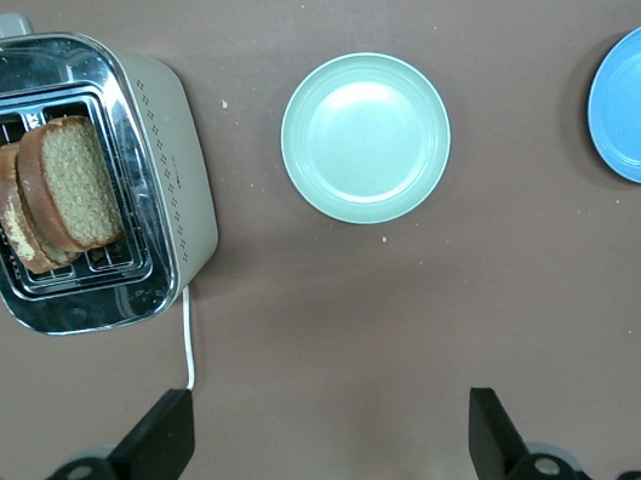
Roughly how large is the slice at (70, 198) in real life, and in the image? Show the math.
True size ≈ 10.0 cm
Opposite edges: (47, 122), (86, 248)
Size in the image = √((86 − 47)² + (248 − 122)²) = 132 px
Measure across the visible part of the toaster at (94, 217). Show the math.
True size ≈ 24.3 cm
Opposite edges: (94, 40), (94, 330)
Size in the image = 330 − 40 = 290 px
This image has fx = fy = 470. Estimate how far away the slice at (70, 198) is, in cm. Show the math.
Distance from the camera = focal length × true size ÷ size in the image = 470 × 10.0 ÷ 132 = 35.6 cm
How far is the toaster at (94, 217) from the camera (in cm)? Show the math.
Distance from the camera = focal length × true size ÷ size in the image = 470 × 24.3 ÷ 290 = 39.4 cm
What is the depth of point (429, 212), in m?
0.60
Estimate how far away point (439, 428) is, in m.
0.67
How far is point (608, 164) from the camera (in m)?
0.58
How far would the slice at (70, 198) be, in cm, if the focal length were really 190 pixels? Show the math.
Distance from the camera = focal length × true size ÷ size in the image = 190 × 10.0 ÷ 132 = 14.4 cm
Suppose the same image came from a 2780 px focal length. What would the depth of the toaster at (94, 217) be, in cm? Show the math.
Distance from the camera = focal length × true size ÷ size in the image = 2780 × 24.3 ÷ 290 = 232.9 cm
